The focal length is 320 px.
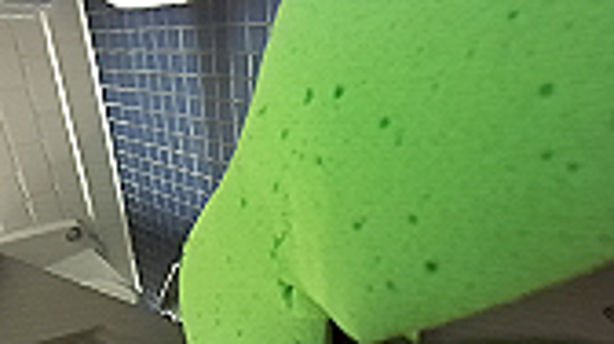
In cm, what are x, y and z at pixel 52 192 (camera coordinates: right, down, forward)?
(-72.6, 5.1, 93.8)

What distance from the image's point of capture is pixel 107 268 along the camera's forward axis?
0.934 meters

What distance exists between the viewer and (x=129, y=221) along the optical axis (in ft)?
3.693

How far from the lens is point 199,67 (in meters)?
0.721

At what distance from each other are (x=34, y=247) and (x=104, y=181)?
10.16 inches

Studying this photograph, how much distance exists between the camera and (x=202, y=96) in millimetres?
743

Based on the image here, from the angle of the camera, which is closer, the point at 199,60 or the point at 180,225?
the point at 199,60

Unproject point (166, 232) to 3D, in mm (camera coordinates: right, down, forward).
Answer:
(-420, 183, 1014)

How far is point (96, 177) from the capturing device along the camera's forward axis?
102.1 cm

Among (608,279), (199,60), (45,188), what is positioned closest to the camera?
(608,279)

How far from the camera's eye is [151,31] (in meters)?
0.770

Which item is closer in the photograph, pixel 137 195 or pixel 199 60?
pixel 199 60

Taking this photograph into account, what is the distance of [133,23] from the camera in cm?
79.7

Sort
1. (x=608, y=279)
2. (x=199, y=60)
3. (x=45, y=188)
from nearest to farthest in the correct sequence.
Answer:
(x=608, y=279) → (x=199, y=60) → (x=45, y=188)

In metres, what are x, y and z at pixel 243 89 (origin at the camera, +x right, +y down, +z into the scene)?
(-0.116, -0.179, 0.672)

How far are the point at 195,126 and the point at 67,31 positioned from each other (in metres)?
0.482

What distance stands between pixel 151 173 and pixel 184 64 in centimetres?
37.5

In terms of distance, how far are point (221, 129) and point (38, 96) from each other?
0.553 metres

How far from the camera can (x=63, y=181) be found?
3.128ft

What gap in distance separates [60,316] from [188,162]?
64.5 cm

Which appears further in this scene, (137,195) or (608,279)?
(137,195)

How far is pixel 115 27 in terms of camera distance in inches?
33.05

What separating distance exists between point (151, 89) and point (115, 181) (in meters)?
0.409
